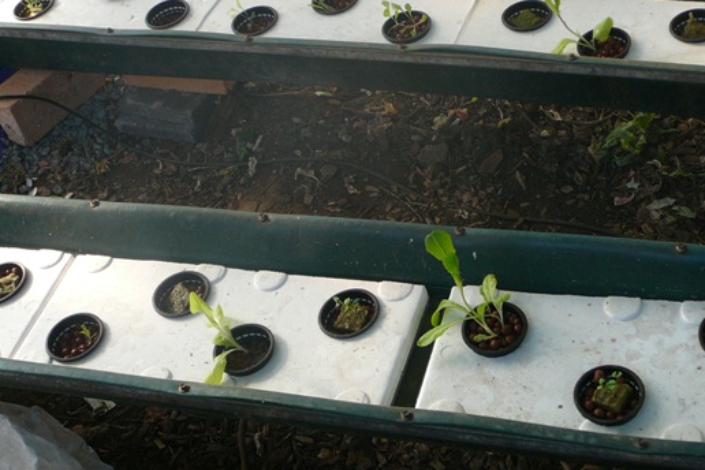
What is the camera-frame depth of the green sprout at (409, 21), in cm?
176.9
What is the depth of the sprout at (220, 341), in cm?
138.7
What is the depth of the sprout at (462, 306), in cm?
134.4
